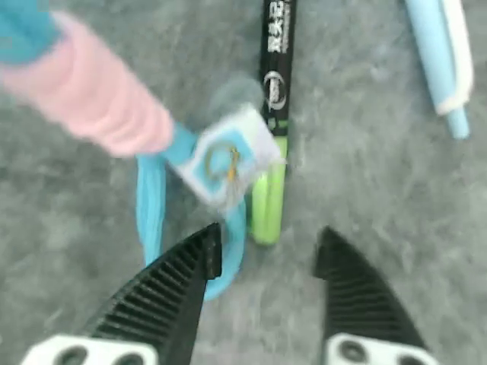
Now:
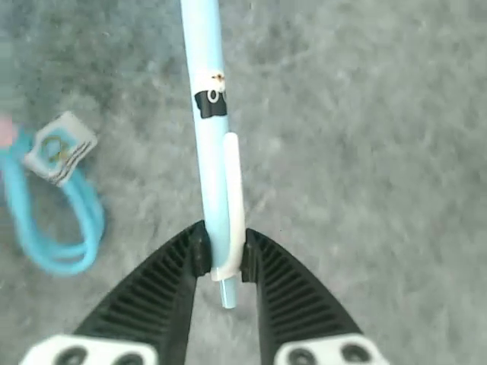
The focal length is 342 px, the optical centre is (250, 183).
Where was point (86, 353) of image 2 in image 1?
on the gripper
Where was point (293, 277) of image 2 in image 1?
on the gripper
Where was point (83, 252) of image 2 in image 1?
hidden
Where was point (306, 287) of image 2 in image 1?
on the gripper
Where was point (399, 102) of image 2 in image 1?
out of view
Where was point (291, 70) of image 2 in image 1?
out of view
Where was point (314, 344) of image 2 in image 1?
on the gripper
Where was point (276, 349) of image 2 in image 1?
on the gripper
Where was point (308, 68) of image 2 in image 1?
out of view
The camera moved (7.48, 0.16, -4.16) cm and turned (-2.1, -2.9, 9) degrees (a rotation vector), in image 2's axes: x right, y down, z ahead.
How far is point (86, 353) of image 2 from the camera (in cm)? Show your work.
In image 1: it moves with the camera, so can't triangulate
Depth by eye ≈ 7.2 cm
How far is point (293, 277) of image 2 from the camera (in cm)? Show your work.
In image 1: it moves with the camera, so can't triangulate
Depth by eye ≈ 10.5 cm
